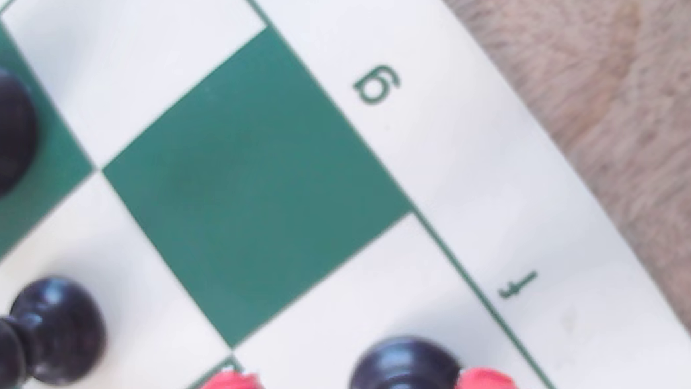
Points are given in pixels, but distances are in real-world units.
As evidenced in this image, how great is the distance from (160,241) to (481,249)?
0.051 metres

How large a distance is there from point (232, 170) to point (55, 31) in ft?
0.136

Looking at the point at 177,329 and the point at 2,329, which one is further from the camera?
the point at 177,329

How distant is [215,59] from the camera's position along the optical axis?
128 mm

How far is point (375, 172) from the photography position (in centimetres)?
12.5

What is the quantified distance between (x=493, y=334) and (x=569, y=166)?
0.093 feet

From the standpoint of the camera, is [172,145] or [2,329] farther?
[172,145]

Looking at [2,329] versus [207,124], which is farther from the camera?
[207,124]

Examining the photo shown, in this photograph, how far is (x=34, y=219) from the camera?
132 mm

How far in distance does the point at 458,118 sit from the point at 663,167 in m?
0.034

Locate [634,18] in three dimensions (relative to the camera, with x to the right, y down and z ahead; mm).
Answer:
(46, -29, 121)

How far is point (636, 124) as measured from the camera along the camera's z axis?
0.397 feet

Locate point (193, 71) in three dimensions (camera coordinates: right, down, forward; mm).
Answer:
(-24, -20, 128)

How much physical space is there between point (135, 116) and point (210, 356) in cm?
4.1

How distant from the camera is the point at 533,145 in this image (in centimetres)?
12.2

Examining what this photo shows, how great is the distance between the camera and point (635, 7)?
121 mm

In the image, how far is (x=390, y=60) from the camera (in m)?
0.124

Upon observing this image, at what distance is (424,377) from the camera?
114mm

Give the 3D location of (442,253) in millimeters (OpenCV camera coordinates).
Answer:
(15, 9, 124)

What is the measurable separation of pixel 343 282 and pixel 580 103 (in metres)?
0.046

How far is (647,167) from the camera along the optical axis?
0.121m
